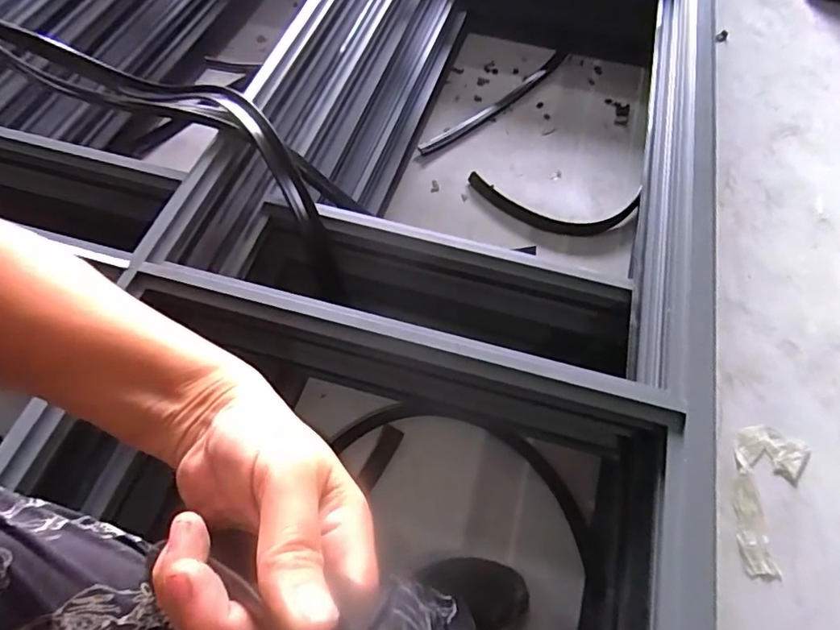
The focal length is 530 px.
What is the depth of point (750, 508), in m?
0.841
